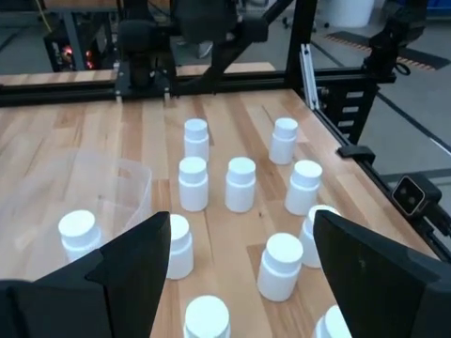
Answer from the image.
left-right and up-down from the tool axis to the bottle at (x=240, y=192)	1 inch to the right; 4 inches down.
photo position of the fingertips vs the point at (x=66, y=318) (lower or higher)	Higher.
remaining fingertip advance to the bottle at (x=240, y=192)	11 inches.
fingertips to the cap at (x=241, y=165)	11 inches.
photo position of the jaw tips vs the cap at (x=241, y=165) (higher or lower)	Lower.
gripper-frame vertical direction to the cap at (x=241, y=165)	Move the gripper down.
